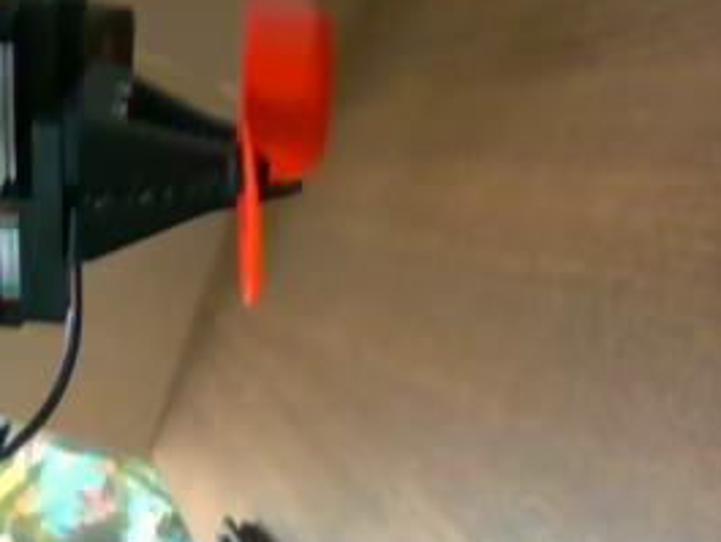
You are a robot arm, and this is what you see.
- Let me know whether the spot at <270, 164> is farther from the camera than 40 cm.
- no
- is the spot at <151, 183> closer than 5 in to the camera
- no
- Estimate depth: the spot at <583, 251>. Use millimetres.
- roughly 397 mm
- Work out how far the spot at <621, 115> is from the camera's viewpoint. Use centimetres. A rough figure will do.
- roughly 41 cm
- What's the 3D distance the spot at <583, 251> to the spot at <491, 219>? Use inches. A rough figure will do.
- roughly 3 in
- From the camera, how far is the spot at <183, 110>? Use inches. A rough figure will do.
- roughly 11 in
